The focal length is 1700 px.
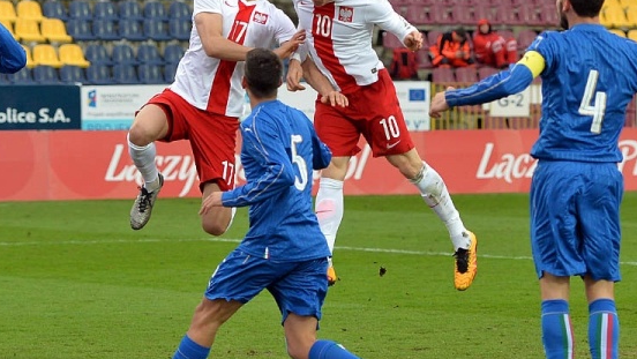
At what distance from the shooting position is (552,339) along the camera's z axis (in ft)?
25.6

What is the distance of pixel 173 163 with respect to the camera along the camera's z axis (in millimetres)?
25145

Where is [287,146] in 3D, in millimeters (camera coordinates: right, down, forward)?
(-142, -156, 7935)

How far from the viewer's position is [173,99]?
38.2 feet

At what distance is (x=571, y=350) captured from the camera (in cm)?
774

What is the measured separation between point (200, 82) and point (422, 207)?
41.1ft

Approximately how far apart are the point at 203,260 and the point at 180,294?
2895mm

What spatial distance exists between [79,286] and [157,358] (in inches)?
166

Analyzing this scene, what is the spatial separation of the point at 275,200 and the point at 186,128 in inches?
148

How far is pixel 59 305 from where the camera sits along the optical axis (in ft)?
43.2

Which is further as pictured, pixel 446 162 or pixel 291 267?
pixel 446 162

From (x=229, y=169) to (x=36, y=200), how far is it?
13.4 metres

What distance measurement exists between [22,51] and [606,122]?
12.7ft

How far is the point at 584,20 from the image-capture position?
7.86 metres

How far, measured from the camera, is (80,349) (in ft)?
35.5

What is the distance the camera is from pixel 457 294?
45.4ft

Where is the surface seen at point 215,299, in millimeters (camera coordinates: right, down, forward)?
(-492, 571, 8104)

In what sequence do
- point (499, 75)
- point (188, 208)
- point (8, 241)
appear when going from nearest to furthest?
point (499, 75)
point (8, 241)
point (188, 208)

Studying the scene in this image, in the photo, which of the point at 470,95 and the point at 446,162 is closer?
the point at 470,95

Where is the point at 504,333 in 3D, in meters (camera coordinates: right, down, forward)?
(1.26, 1.03, 11.59)

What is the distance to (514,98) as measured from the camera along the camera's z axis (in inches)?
1121

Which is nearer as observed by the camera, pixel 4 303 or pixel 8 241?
pixel 4 303

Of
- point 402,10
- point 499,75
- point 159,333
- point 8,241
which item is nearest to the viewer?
point 499,75
